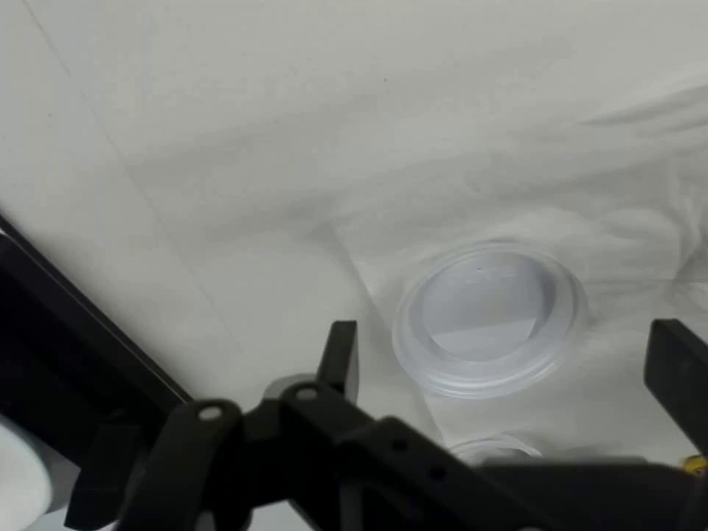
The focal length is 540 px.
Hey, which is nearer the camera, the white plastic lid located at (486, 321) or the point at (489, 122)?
The point at (489, 122).

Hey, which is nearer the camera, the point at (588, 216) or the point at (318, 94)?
The point at (318, 94).

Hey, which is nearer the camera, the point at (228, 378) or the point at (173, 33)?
The point at (173, 33).

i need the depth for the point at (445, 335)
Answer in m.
Around 0.268 metres.

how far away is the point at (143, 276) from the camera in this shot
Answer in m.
Around 0.248 metres.

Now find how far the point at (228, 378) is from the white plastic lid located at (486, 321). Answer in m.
Around 0.136 metres.

